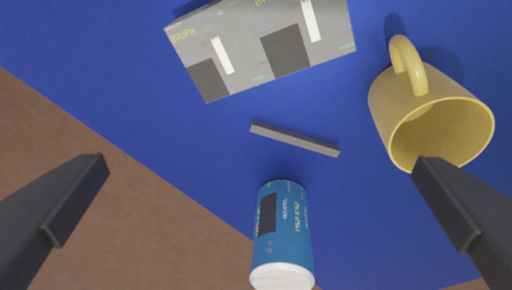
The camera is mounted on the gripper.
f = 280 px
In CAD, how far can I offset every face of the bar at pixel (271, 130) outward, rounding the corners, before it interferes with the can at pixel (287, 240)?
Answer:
~2 in
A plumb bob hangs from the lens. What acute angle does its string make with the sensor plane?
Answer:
~53°
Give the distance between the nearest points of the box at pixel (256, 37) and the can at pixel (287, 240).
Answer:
~6 in
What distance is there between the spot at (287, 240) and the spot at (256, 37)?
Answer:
~8 in
